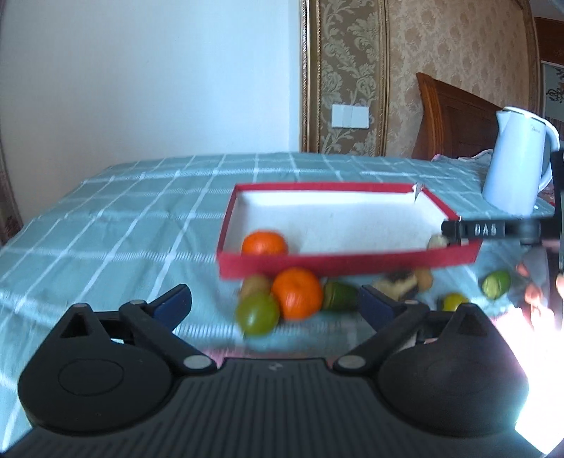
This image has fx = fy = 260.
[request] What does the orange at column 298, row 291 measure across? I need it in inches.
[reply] Around 1.5 in
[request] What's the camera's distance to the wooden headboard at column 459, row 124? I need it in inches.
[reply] Around 42.2 in
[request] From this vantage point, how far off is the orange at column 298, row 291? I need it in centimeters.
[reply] Around 20.0 cm
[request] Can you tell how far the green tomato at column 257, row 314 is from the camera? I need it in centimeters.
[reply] Around 18.0 cm
